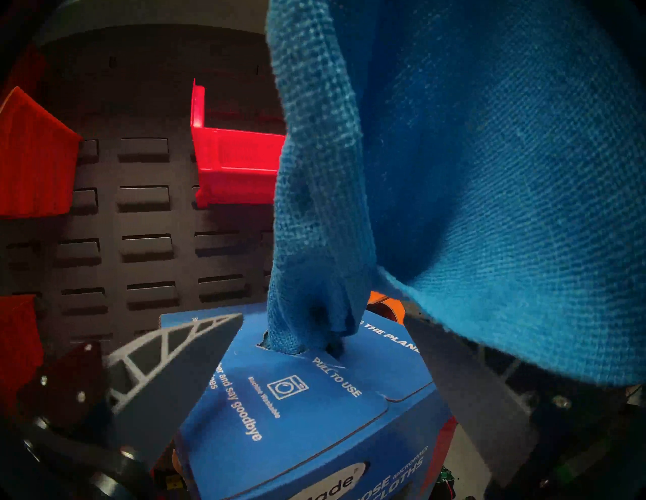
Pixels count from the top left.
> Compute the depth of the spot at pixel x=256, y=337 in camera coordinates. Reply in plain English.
The camera sees the spot at pixel x=256, y=337 at a depth of 17.3 cm.
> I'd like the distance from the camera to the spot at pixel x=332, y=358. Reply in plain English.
Along the camera's viewing axis, the spot at pixel x=332, y=358 is 14.9 cm out.
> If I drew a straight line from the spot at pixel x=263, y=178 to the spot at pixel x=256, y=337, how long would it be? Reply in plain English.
The estimated distance from the spot at pixel x=256, y=337 to the spot at pixel x=263, y=178 is 11.1 cm.
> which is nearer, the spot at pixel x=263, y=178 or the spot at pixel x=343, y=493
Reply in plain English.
In this photo, of the spot at pixel x=263, y=178 and the spot at pixel x=343, y=493, the one closer to the camera is the spot at pixel x=343, y=493.
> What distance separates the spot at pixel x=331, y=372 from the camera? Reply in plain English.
Measured from the camera, the spot at pixel x=331, y=372 is 13.5 cm away.
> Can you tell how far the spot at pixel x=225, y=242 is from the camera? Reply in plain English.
The spot at pixel x=225, y=242 has a depth from the camera of 26.8 cm.
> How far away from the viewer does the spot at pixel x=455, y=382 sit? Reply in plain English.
Relative to the camera, the spot at pixel x=455, y=382 sits at a depth of 7.2 cm.
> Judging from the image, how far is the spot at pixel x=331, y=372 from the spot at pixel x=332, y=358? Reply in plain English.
Taking depth into account, the spot at pixel x=331, y=372 and the spot at pixel x=332, y=358 are 1.4 cm apart.
